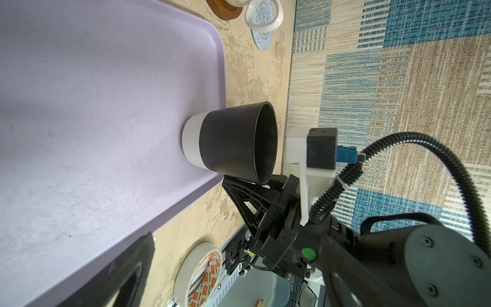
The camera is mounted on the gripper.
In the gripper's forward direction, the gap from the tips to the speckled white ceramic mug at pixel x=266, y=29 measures 20.4 cm.
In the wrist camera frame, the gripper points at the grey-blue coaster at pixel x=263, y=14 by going up.
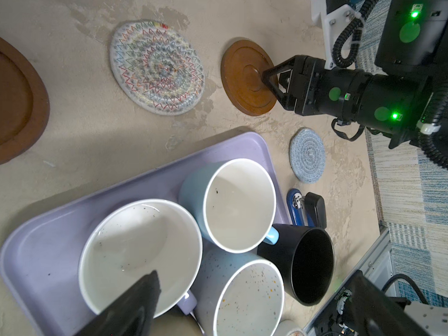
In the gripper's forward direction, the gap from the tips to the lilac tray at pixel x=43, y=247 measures 7.7 cm.
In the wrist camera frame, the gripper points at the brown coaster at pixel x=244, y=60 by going up.
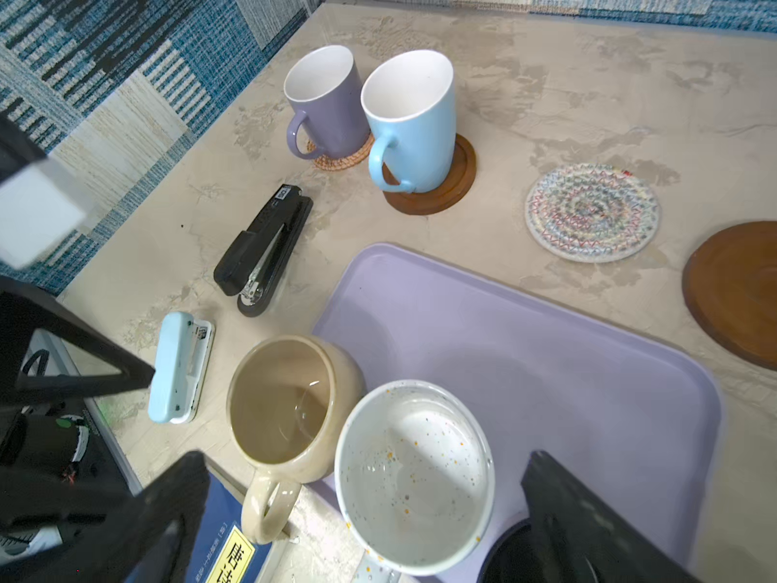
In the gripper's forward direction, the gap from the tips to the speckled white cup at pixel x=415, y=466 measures 11.0 cm.
